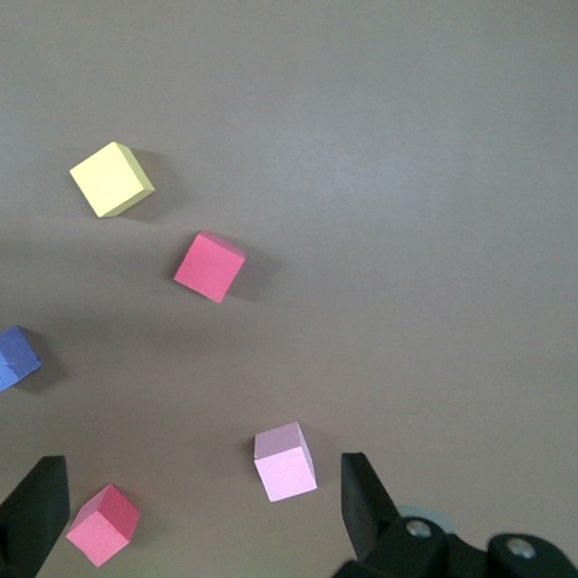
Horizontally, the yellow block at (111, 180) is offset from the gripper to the left.
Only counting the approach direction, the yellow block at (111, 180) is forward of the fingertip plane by 355 mm.
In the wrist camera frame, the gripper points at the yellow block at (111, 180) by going up.
